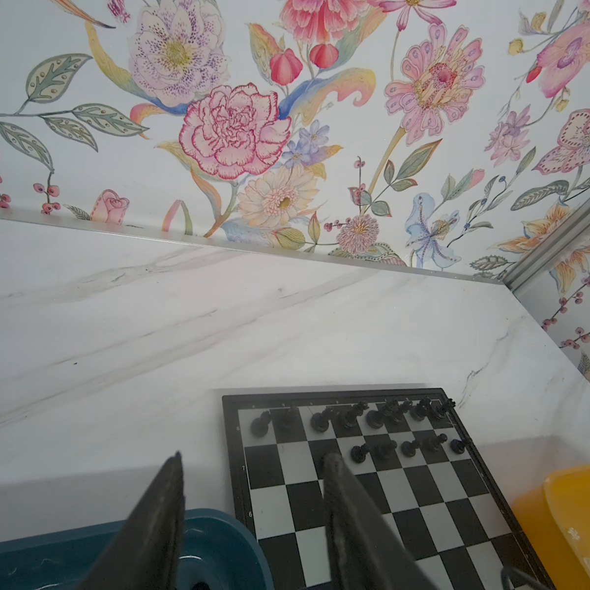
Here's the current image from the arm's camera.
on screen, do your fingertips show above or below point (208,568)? above
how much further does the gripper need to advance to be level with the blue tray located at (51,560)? roughly 0.060m
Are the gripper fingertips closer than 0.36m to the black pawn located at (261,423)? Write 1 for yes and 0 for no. 1
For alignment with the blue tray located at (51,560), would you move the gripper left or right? left
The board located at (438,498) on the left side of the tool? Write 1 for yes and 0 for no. 0
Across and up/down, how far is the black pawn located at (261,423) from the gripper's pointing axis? 0.010m right; 0.186m down
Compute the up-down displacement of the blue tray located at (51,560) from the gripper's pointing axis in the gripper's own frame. 0.160m down
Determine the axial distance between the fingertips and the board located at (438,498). roughly 0.158m
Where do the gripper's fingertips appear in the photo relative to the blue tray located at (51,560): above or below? above
